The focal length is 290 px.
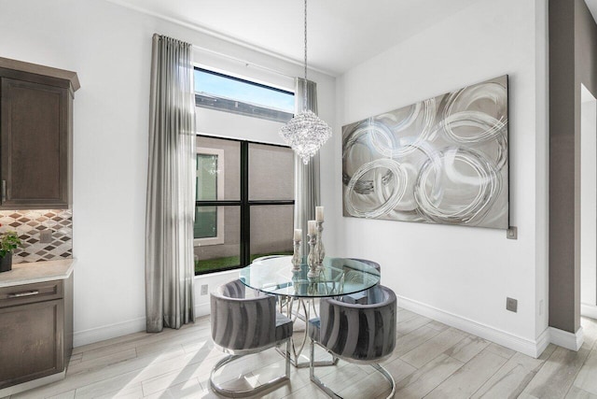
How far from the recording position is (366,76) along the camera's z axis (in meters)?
4.14

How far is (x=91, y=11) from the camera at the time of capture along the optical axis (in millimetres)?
2791

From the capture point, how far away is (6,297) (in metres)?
2.01

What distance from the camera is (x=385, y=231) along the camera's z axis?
12.7 feet

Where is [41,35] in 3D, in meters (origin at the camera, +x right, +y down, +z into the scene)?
(-2.30, -1.46, 2.58)

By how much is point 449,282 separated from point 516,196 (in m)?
1.14

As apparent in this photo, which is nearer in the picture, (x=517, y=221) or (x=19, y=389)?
(x=19, y=389)

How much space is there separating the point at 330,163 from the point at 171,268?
2.78 metres

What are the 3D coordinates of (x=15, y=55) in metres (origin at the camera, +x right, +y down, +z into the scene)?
(-2.44, -1.24, 2.48)

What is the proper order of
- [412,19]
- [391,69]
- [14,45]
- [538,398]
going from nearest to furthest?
[538,398] < [14,45] < [412,19] < [391,69]

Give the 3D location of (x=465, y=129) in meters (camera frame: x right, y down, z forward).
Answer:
(1.71, -0.71, 2.94)

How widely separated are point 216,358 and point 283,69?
360 cm

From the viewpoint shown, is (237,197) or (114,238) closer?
(114,238)

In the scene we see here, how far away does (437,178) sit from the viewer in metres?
3.19

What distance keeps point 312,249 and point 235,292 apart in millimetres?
720

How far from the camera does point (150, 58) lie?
3.08 meters

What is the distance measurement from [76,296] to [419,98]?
13.8ft

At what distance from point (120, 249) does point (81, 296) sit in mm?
532

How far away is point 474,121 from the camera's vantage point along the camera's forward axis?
2.88 metres

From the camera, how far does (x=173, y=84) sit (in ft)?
10.3

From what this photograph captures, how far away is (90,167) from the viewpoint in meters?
2.78

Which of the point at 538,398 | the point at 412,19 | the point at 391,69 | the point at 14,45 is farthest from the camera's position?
the point at 391,69

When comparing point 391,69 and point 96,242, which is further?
point 391,69
